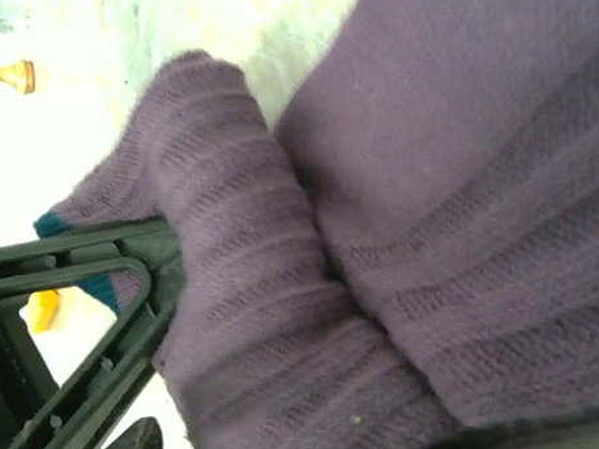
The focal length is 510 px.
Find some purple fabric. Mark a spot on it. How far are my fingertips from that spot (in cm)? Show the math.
Where the fingertips would meet: at (282, 445), depth ≈ 9.5 cm
Purple fabric: at (482, 141), depth ≈ 7.4 cm
Ahead = object depth - fingertip depth = 7.4 - 9.5 = -2.1 cm
Right of the fingertips ≈ 2.8 cm
Down from the fingertips ≈ -5.2 cm
Distance = √(ahead² + right² + down²) = √((-2.1)² + 2.8² + (-5.2)²) = 6.3 cm
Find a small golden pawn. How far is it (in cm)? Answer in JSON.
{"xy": [18, 75], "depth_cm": 41.8}
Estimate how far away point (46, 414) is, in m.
0.104
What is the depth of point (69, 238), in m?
0.110
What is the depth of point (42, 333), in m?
0.485
